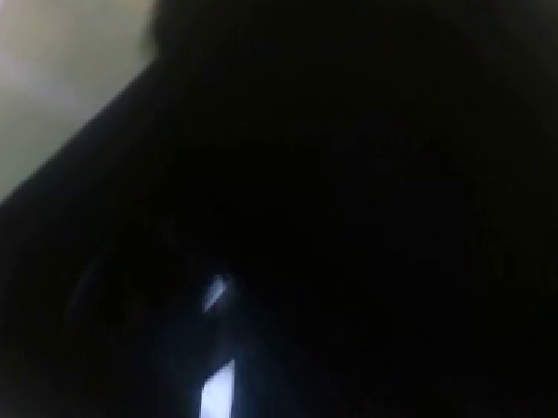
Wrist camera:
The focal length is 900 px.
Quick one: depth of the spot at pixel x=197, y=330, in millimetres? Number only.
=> 178
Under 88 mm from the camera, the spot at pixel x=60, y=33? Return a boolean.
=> False
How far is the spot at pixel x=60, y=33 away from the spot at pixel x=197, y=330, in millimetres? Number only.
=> 76
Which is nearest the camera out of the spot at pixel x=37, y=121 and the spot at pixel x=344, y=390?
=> spot at pixel x=344, y=390
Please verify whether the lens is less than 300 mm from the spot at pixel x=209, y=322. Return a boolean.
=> True
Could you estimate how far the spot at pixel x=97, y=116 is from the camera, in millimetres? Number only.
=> 199
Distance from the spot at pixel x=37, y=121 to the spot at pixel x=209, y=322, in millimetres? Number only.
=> 62
